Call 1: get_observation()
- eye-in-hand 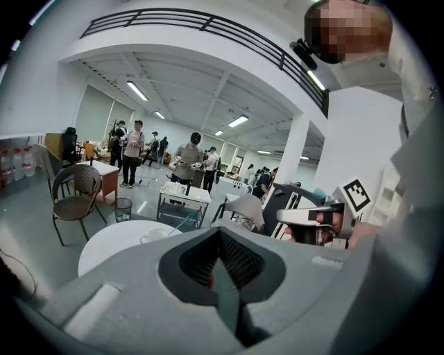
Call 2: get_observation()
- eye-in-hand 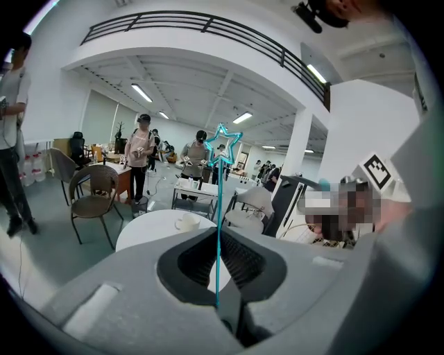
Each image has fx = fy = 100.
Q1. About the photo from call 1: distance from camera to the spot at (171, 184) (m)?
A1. around 1.49 metres

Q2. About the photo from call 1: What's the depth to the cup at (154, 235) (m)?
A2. around 0.33 metres

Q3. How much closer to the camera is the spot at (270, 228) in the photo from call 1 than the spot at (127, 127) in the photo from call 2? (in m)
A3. 2.64 metres

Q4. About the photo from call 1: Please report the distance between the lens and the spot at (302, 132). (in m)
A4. around 1.53 metres

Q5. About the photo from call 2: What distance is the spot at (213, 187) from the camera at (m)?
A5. around 1.75 metres

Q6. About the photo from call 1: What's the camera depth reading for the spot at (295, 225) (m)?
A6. around 0.16 metres

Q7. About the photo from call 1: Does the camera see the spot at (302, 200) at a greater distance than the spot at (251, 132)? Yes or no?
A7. no

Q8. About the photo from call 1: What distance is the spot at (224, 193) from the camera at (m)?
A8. around 4.16 metres

